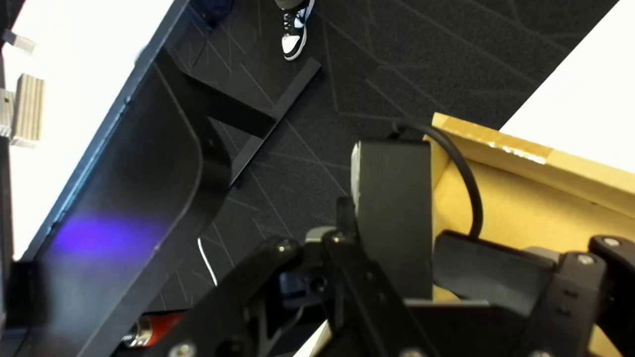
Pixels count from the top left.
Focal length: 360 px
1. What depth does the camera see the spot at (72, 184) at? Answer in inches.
7.9 inches
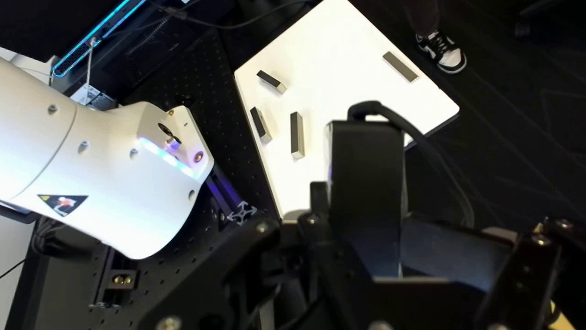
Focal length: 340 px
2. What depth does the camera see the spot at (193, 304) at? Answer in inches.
3.3 inches
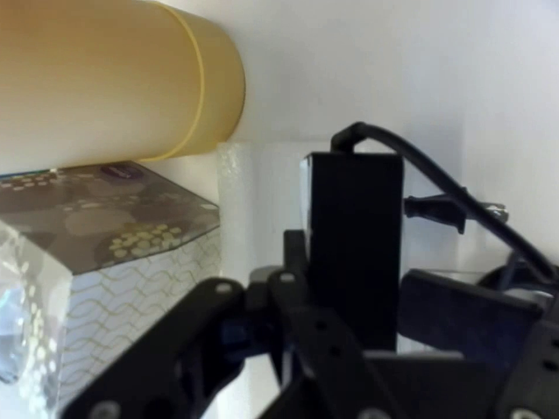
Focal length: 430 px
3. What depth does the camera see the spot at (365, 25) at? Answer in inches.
9.2 inches
